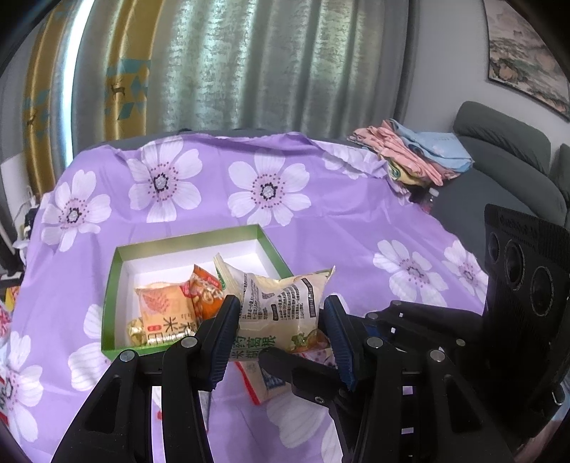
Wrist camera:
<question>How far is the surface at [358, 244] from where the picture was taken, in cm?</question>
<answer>about 50.1 centimetres</answer>
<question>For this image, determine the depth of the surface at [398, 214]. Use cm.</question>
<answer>about 69.6 centimetres</answer>
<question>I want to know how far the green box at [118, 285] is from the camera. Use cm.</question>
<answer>about 26.8 centimetres</answer>
